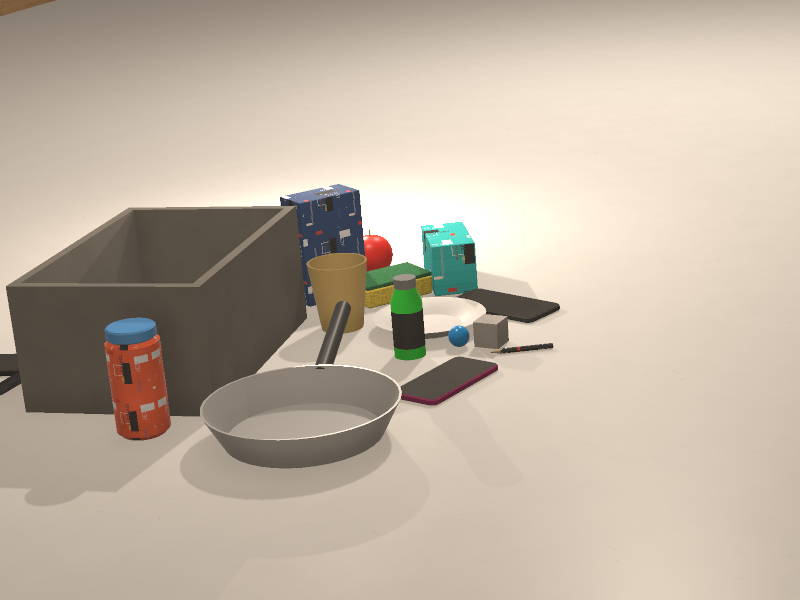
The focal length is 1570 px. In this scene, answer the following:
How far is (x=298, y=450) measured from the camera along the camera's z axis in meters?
1.761

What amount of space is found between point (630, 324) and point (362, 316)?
1.237 ft

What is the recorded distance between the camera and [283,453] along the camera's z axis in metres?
1.766

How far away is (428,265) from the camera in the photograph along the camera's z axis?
2403 mm

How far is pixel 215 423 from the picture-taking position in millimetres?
1870

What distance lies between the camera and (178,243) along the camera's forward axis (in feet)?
7.550

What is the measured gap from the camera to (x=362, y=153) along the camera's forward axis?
334.6 cm

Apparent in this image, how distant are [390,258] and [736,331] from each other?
600mm

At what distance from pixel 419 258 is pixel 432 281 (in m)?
0.189

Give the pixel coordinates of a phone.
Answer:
(511,305)

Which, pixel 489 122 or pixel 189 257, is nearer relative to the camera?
pixel 189 257

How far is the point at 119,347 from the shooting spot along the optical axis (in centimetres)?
186.1

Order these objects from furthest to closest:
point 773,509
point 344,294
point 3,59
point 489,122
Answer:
point 3,59 → point 489,122 → point 344,294 → point 773,509

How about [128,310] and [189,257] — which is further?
[189,257]

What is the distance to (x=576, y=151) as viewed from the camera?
3207mm

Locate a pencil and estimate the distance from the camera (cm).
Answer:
(523, 348), 209.1 cm

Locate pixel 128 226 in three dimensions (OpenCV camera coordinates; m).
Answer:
(-0.395, -0.107, 2.286)

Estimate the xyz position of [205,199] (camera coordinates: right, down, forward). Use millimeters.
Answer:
(-378, -195, 3058)

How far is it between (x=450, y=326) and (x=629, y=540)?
700 millimetres
